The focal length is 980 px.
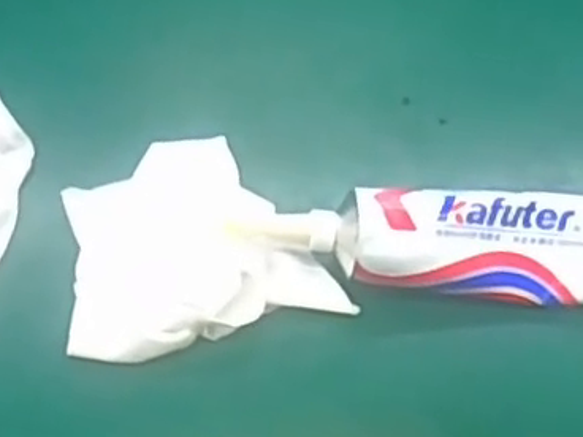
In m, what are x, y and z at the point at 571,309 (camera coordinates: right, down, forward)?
(0.096, 0.031, 0.346)

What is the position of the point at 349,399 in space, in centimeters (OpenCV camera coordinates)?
(1.9, 6.0, 32.9)

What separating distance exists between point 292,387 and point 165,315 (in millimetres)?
48

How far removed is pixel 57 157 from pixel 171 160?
0.047m

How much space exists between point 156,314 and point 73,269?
40mm

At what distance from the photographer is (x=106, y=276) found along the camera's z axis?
0.338 meters

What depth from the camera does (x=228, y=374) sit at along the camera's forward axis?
32.9 centimetres

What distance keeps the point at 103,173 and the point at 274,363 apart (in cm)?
9.9

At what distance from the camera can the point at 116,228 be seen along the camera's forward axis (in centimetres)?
34.9

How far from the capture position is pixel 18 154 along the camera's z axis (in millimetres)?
371

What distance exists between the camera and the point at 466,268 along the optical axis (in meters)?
0.339

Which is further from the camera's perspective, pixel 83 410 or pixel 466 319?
pixel 466 319

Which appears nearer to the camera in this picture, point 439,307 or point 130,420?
point 130,420

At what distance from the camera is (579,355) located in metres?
0.343

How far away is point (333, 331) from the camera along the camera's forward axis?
1.122ft

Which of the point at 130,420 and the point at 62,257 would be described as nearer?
the point at 130,420

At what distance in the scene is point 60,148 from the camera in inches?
14.96

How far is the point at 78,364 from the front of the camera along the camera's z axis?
0.325 metres

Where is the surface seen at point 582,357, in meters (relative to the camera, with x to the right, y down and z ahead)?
(0.098, 0.047, 0.343)

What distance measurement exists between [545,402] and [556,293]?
1.47 inches

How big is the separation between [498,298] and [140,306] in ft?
0.404
